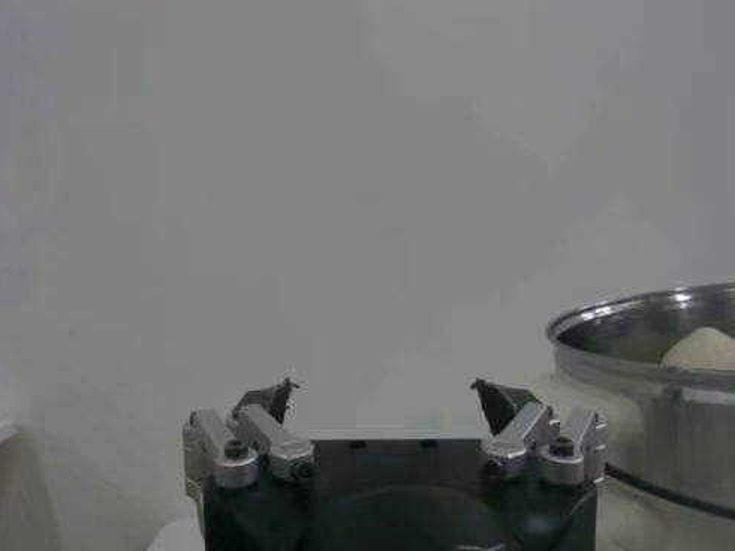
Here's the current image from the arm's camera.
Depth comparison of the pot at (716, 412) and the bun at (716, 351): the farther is the bun.
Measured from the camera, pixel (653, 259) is 25.1 inches away.
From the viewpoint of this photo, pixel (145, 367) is 24.4 inches away.
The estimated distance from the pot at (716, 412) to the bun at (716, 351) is 6.9 inches.
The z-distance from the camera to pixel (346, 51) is 23.2 inches.
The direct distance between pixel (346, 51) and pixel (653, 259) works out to 18.4 inches.
